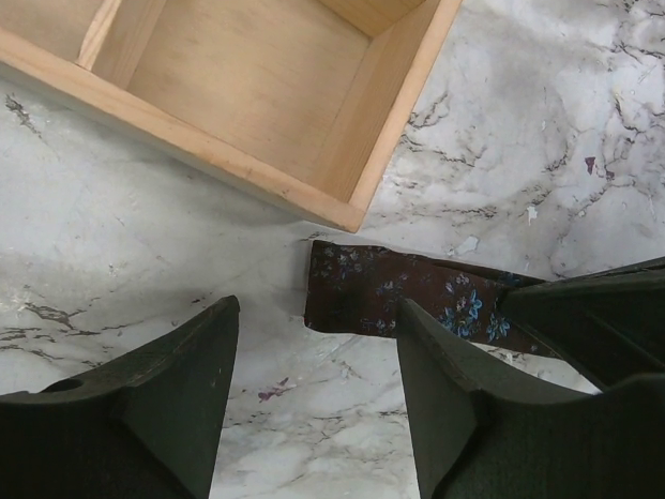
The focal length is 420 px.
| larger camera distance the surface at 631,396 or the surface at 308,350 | surface at 308,350 |
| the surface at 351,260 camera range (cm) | 17 |
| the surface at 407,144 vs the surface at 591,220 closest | surface at 407,144 |
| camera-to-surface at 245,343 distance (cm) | 17 |
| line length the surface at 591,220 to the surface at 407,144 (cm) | 12 |
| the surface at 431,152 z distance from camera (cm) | 19 |
